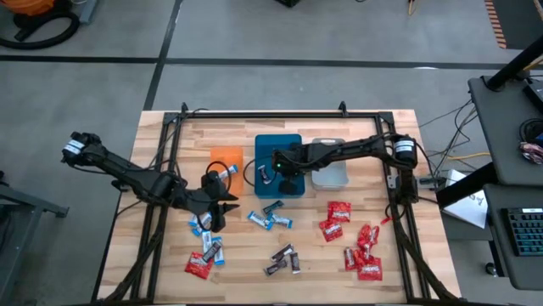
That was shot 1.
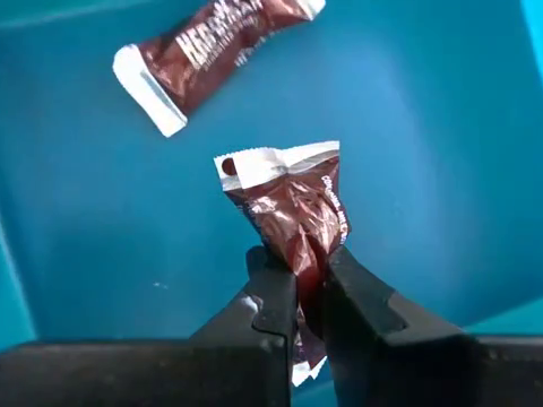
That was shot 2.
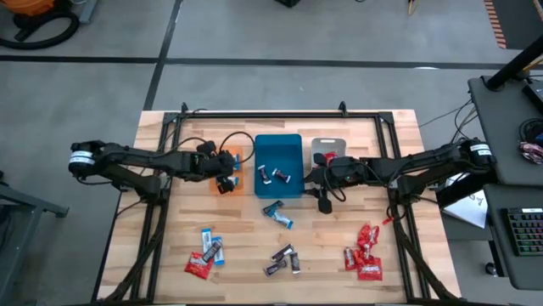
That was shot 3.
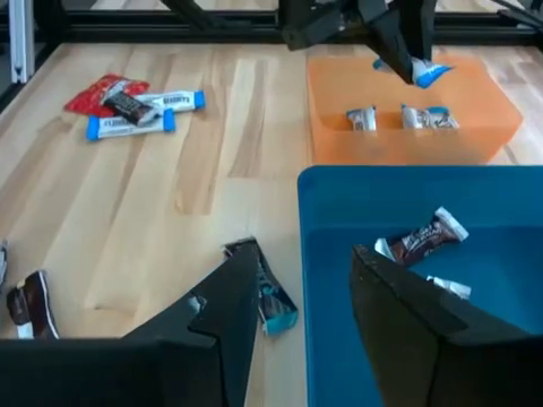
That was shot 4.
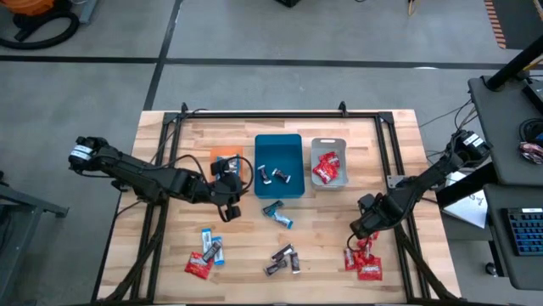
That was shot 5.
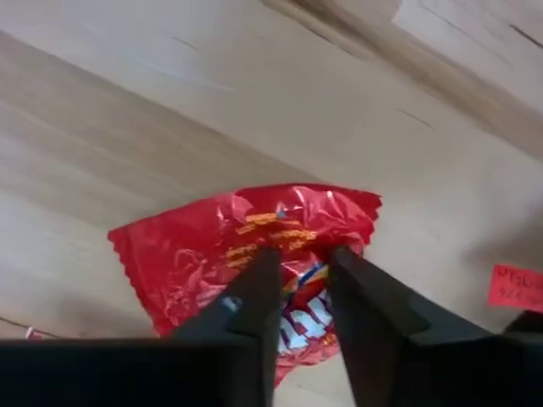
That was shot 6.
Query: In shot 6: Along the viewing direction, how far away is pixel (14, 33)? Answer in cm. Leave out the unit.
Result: 9.0
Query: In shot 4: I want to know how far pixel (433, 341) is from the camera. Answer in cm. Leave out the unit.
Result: 6.3
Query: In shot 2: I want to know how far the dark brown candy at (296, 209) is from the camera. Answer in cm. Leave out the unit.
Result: 9.1
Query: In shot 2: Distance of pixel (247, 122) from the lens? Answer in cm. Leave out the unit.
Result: 14.6
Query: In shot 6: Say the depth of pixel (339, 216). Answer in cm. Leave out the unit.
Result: 10.4
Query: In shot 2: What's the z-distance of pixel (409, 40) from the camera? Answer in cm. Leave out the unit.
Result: 15.8
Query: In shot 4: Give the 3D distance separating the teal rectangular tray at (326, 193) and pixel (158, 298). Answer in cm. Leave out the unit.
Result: 15.6
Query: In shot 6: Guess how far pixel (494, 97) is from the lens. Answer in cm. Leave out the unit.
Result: 9.7
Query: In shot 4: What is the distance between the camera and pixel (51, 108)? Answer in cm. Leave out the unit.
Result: 45.0
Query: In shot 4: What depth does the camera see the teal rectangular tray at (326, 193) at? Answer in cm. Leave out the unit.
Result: 30.2
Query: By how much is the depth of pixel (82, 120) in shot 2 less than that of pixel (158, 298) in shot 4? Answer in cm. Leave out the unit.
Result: 14.9
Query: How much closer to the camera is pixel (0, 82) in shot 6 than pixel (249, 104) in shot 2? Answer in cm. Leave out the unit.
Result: 5.2
